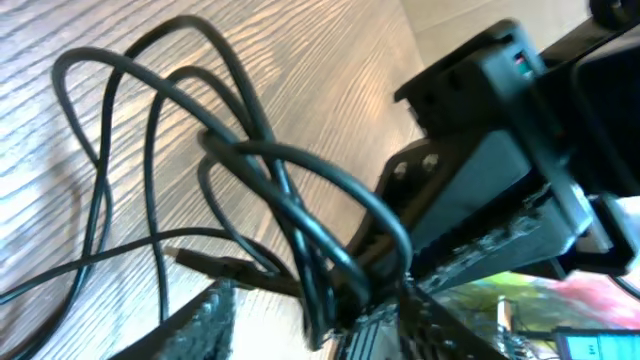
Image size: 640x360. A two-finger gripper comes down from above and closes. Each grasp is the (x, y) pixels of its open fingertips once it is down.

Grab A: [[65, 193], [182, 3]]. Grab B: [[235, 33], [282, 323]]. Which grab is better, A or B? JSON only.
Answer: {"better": "B", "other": "misses"}

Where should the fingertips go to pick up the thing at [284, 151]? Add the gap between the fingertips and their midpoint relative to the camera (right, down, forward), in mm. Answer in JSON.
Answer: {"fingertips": [[169, 253], [287, 114]], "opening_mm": 60, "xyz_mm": [-23, -3, 93]}

